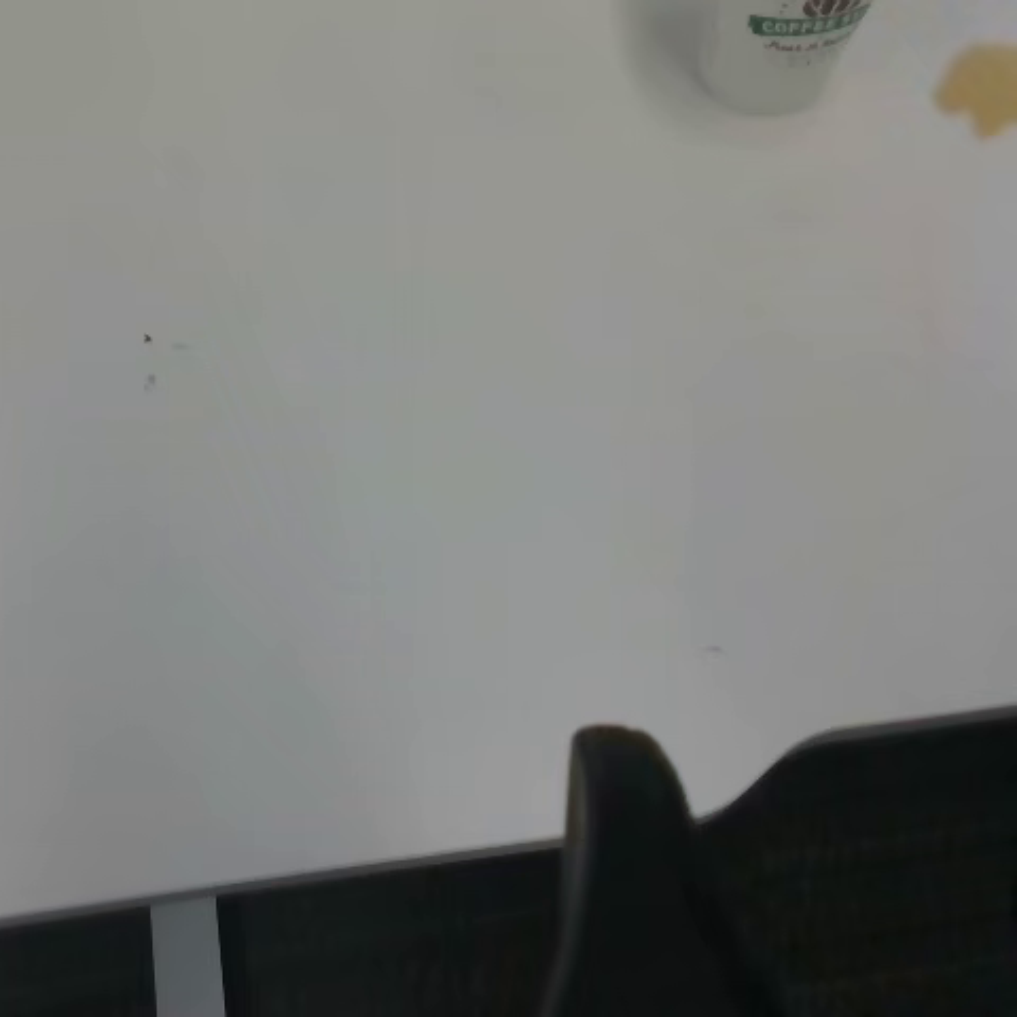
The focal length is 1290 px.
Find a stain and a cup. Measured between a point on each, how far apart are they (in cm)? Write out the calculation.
Stain: pixel (979, 83), depth ≈ 60.7 cm
Cup: pixel (763, 54), depth ≈ 58.3 cm
Offset in the image plane ≈ 10.8 cm
Depth offset = 60.7 - 58.3 = 2.4 cm
Distance = √(offset in the image plane² + depth offset²) = √(10.8² + 2.4²) = 11.1 cm
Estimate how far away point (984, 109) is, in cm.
60.0
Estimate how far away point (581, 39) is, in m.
0.623
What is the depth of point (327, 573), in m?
0.503
